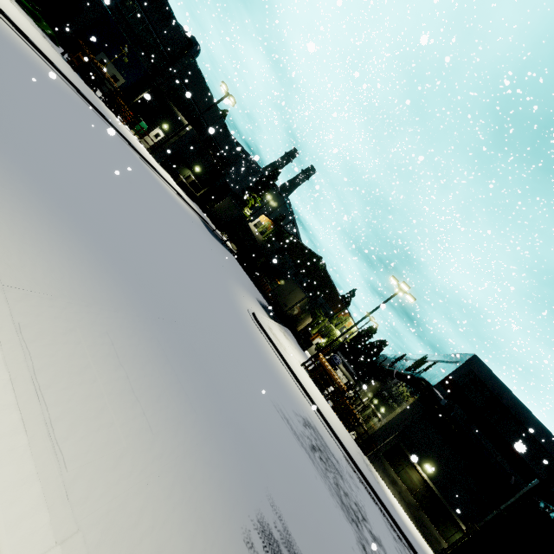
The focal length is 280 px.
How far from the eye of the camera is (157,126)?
1141 inches

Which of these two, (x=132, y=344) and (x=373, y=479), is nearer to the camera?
(x=132, y=344)

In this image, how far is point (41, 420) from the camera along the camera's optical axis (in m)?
2.84

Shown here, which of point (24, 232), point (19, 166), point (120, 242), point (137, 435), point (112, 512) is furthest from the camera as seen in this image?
point (120, 242)

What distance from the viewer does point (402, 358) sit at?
1534 inches

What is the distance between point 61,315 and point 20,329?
714mm

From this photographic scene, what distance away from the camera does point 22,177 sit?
5625 millimetres

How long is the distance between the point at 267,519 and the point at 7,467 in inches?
187

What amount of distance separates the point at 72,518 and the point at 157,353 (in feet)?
10.7

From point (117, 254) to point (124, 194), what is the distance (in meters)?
5.51

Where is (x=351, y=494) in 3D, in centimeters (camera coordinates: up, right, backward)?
(-882, 303, -1122)

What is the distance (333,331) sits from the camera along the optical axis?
39594 millimetres

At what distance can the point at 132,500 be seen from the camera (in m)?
3.19

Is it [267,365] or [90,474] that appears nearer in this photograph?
[90,474]

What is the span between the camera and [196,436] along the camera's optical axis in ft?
16.3

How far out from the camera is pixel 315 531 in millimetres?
6535

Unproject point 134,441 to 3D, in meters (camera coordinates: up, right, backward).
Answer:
(-2.23, -1.94, -3.77)

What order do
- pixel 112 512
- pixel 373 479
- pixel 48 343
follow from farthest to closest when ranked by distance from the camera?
pixel 373 479 > pixel 48 343 > pixel 112 512

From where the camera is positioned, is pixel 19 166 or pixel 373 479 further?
pixel 373 479

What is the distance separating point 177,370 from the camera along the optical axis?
19.3 ft

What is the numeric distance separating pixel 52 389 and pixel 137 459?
54.1 inches

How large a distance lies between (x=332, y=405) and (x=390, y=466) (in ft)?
18.0

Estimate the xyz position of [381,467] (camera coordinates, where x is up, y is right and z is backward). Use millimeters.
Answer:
(-13770, 7525, -19984)
